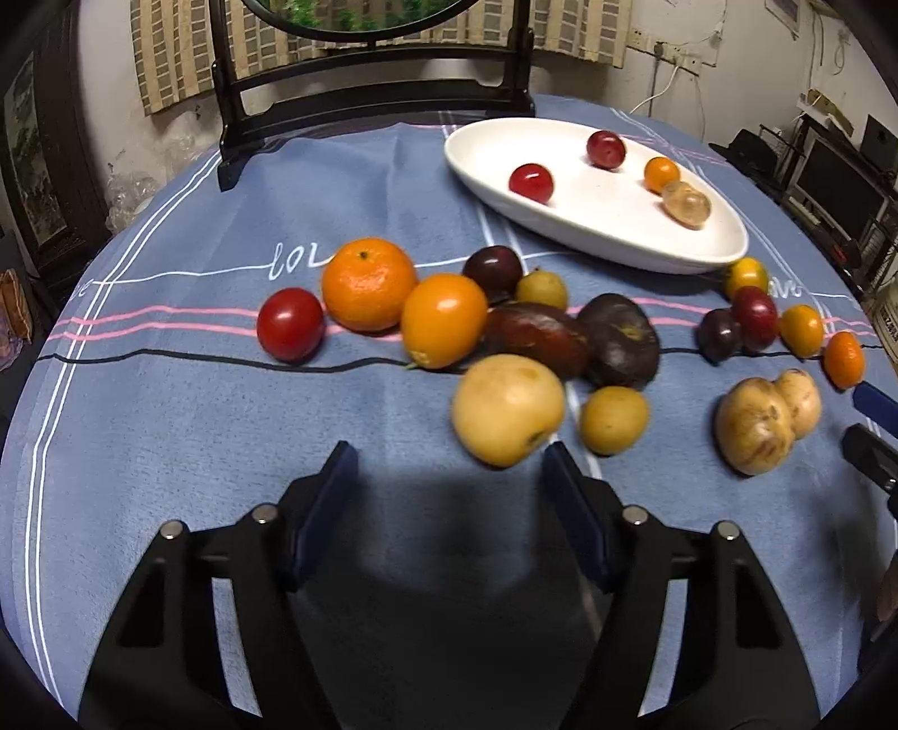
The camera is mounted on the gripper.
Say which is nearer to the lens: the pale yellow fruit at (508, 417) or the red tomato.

the pale yellow fruit

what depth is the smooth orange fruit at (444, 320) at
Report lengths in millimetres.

128 mm

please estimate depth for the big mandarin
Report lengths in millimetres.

139 mm

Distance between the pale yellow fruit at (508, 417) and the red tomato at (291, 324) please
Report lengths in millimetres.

94 mm

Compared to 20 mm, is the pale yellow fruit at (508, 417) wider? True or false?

true

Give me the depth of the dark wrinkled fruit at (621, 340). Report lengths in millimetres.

130 mm

